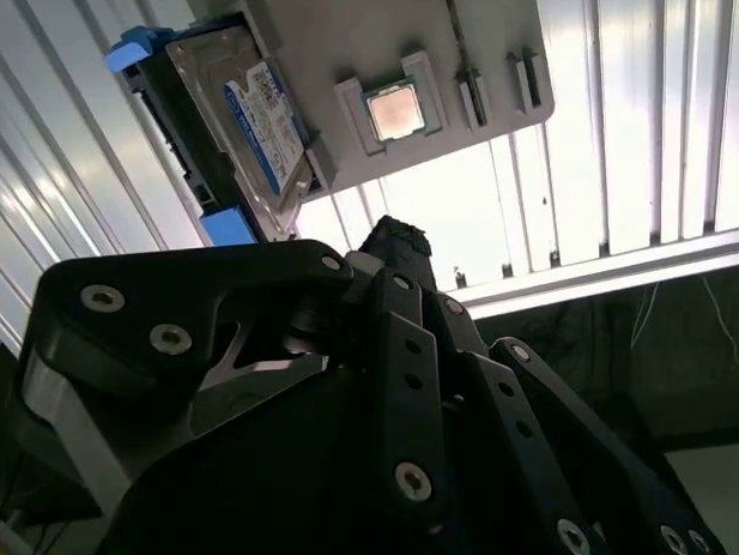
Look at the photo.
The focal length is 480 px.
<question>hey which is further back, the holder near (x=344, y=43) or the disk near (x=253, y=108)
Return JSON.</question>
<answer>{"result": "holder"}</answer>
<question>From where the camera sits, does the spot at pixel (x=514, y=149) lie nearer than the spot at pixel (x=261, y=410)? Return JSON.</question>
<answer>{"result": false}</answer>
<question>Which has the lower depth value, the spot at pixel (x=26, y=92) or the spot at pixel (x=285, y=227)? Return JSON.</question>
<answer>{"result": "spot at pixel (x=285, y=227)"}</answer>
